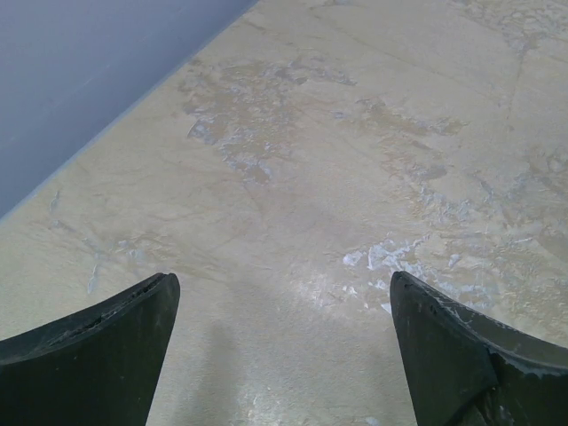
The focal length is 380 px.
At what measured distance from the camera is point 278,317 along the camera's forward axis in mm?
192

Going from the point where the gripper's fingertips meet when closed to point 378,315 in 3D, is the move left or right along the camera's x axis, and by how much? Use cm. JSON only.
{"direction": "right", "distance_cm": 4.8}

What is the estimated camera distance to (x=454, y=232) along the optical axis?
21.0 centimetres

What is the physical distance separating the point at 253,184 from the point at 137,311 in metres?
0.134

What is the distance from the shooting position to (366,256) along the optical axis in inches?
8.10

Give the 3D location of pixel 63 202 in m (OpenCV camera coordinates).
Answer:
(-0.134, -0.006, 0.238)

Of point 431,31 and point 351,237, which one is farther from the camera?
point 431,31

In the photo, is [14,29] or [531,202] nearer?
[531,202]

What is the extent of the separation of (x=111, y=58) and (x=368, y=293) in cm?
25.8

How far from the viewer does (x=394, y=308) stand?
5.52 inches

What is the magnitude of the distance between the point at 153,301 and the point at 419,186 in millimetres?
167

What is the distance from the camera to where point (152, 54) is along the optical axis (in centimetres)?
32.2

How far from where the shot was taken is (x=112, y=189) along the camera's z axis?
241 millimetres

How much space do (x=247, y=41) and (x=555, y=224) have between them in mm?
257

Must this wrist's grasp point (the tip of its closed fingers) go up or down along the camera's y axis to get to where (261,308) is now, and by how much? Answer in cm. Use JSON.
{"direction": "down", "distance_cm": 2.3}

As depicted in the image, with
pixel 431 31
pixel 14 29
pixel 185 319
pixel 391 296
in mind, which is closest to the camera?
pixel 391 296

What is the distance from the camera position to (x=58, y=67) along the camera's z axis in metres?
0.267

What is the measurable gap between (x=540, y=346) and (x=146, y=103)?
0.905ft

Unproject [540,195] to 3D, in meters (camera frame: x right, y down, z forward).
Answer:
(0.152, -0.010, 0.218)

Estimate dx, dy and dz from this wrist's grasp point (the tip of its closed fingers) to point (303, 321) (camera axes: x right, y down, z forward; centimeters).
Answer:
(1.0, 2.9, 4.1)

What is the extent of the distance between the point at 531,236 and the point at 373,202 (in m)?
0.089

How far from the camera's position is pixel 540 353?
0.070m

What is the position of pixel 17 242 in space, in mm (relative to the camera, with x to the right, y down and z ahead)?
(-153, 17, 225)

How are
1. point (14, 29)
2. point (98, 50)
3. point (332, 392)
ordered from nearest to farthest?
point (332, 392) → point (14, 29) → point (98, 50)

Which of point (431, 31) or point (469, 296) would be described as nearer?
point (469, 296)

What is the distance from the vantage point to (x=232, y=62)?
29.9 cm

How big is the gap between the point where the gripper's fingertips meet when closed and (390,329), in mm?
71
